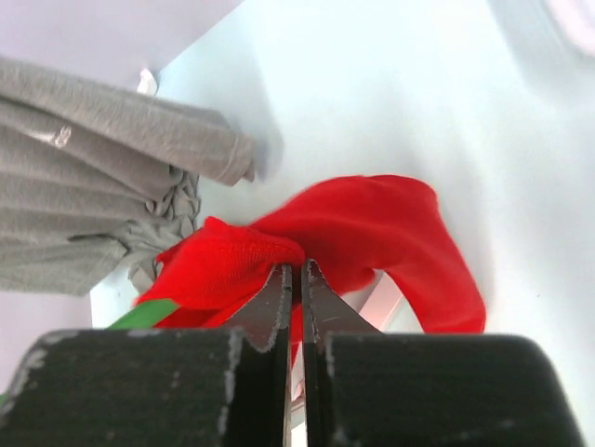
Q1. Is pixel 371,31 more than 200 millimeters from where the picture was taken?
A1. Yes.

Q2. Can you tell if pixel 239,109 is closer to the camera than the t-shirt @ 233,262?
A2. No.

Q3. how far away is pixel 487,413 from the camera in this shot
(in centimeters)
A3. About 3.0 centimeters.

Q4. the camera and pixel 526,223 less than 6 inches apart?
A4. No.

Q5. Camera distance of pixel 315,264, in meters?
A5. 0.141 meters.

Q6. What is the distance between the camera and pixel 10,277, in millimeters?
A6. Roughly 531 millimeters.

